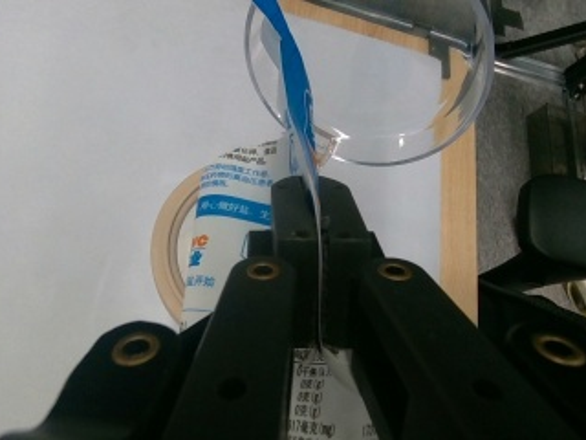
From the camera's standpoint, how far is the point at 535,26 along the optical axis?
1.427m

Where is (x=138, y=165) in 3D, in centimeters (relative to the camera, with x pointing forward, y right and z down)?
(25.0, -9.9, -3.5)

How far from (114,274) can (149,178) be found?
0.063 metres

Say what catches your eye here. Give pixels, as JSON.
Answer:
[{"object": "salt bag", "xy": [295, 110]}]

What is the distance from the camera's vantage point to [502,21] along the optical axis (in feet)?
4.579

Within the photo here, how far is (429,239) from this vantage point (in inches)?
11.50

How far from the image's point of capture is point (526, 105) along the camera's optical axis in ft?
4.347

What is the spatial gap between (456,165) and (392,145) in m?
0.198

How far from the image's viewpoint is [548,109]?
1.329m

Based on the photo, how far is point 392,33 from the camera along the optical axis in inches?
13.54

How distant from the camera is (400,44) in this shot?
1.123 feet

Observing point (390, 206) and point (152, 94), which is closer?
point (152, 94)

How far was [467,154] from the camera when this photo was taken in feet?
1.083

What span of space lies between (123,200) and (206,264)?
0.148 m

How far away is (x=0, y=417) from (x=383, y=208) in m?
0.257

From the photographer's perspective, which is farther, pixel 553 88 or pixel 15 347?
pixel 553 88

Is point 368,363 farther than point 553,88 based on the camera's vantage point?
No

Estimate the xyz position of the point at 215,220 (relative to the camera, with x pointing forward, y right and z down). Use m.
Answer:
(0.126, -0.025, 0.000)
